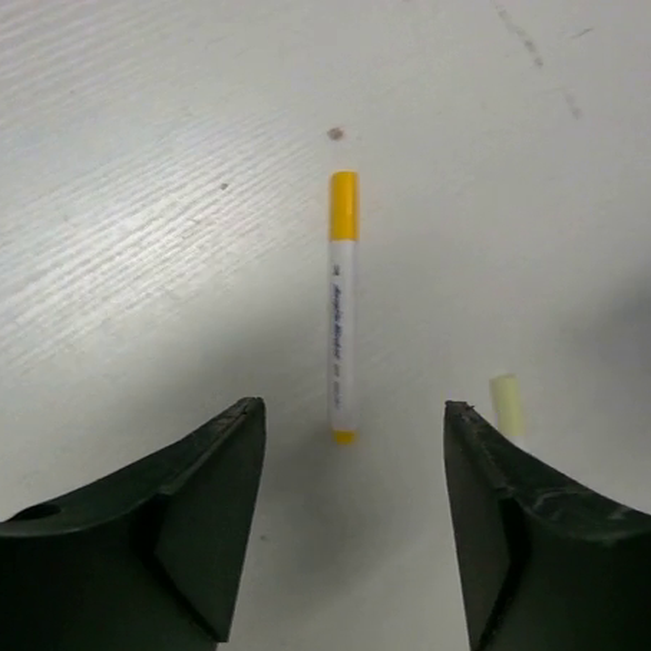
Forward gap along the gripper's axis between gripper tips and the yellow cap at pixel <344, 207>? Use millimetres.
roughly 129 mm
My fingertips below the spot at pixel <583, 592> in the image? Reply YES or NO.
NO
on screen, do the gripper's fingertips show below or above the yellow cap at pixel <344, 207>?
below
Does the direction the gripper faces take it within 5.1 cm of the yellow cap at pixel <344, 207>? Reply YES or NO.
YES
